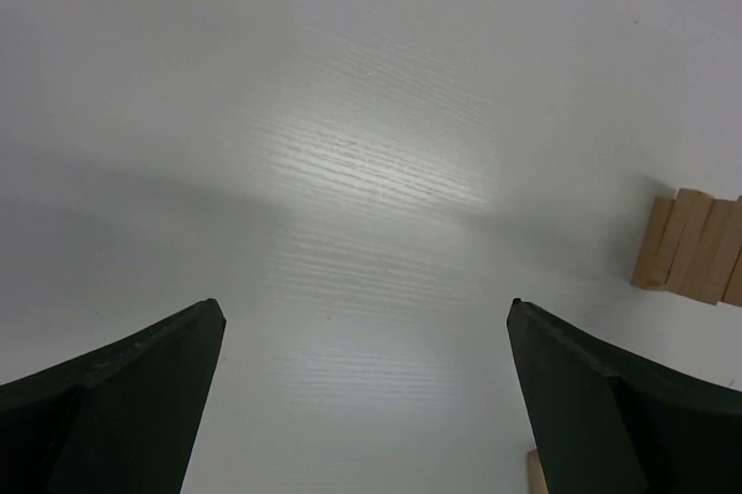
**Robot, how far are your fingertips from the wood block seen at (663, 205)?**
It measures 32.4 cm.

